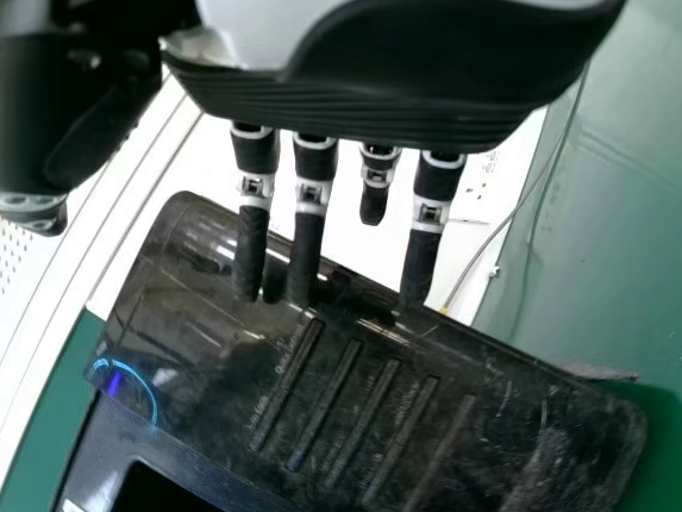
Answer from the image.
The actual distance between the spot at pixel (151, 276) and the spot at pixel (156, 242) is close to 1.5 centimeters.
The spot at pixel (450, 385) sits 17.0 centimeters from the camera.
Looking at the spot at pixel (669, 248) and the spot at pixel (156, 242), the one further back is the spot at pixel (669, 248).
